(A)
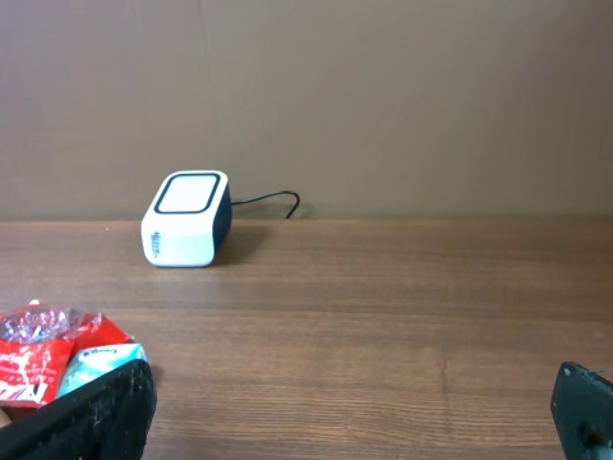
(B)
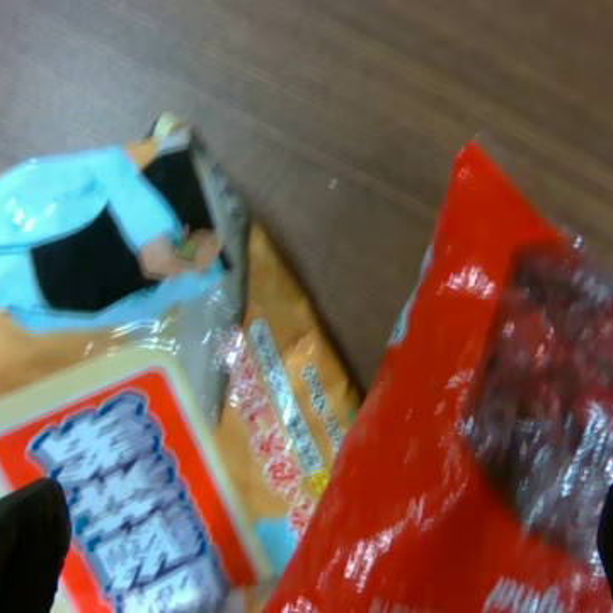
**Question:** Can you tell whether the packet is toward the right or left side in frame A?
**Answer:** Left

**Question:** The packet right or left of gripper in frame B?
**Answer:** Left

